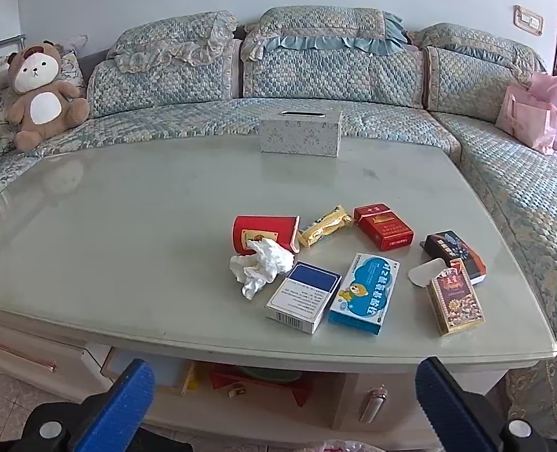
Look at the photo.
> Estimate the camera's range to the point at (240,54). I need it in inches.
About 60.6 inches.
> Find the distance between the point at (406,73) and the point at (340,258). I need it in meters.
It's about 1.383 meters.
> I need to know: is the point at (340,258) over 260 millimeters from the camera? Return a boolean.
True
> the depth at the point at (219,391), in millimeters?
640 millimeters or so.
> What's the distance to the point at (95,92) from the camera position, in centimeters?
I'd say 160.9 centimeters.
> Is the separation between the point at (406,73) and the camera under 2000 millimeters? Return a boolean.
True
